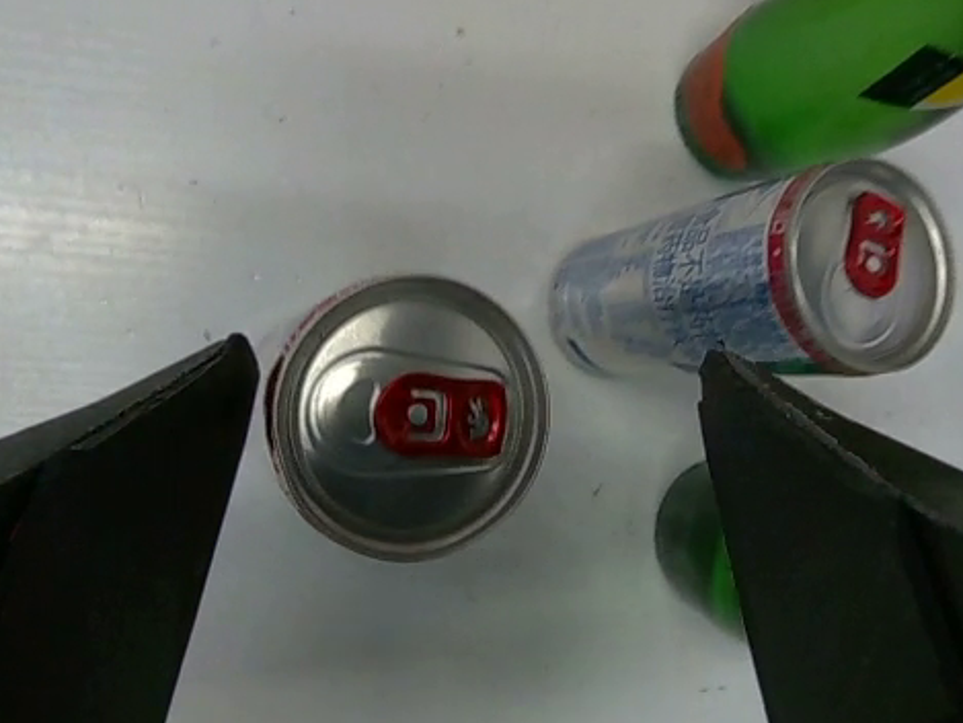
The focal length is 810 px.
Is the green bottle near [881, 42] to the gripper's left or to its right? right
from the fingertips, is the silver-and-blue can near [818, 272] under 0.05 m away
Answer yes or no. No
Forward gap along the approach axis between gripper tips and the green bottle near [881, 42], in m? Just the number. 0.123
